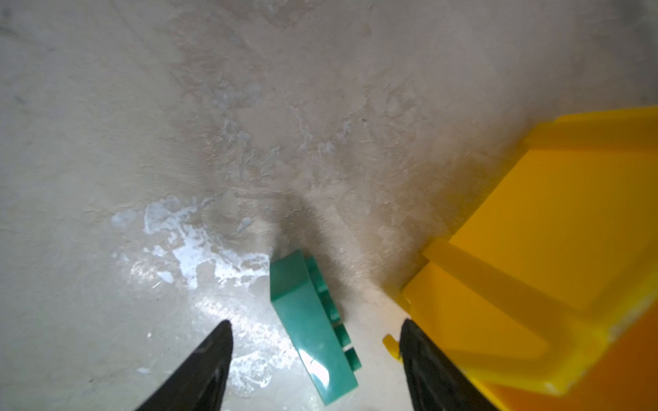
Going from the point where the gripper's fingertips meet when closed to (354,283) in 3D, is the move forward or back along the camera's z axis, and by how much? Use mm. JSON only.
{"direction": "forward", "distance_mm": 47}

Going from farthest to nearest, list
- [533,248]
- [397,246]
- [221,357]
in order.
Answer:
[397,246] > [533,248] > [221,357]

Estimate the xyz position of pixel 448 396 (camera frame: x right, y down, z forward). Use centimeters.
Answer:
(3.7, 5.2, 6.5)

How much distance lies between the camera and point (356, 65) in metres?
0.118

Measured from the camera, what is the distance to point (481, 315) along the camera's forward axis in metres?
0.096

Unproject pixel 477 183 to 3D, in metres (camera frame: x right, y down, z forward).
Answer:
(0.102, -0.009, 0.145)

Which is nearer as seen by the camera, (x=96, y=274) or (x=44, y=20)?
(x=44, y=20)

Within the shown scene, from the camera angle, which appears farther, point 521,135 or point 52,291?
point 521,135

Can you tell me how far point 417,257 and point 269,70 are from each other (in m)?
0.132

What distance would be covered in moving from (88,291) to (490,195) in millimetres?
227

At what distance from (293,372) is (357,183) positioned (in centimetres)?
11.7

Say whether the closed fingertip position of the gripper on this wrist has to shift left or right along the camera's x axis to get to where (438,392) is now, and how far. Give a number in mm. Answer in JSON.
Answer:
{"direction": "right", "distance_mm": 38}

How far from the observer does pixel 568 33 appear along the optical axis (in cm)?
13.9

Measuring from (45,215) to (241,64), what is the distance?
10.9cm

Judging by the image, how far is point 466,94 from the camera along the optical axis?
0.436 ft

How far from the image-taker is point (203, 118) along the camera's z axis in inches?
4.28

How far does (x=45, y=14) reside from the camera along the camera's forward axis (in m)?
0.091

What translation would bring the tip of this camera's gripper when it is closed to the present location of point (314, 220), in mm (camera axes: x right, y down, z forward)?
(0, -39, 35)

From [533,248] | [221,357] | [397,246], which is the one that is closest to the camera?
[221,357]

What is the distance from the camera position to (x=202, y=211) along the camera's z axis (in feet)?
0.381

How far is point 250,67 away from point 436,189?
0.397ft

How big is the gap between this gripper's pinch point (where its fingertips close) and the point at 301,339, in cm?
1.5

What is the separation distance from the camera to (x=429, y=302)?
12.3 cm

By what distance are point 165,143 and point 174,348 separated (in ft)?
0.337

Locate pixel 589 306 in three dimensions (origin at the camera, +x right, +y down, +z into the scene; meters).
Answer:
(0.089, 0.033, 0.075)

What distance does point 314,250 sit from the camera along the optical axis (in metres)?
0.132

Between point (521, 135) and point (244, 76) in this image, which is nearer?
point (244, 76)
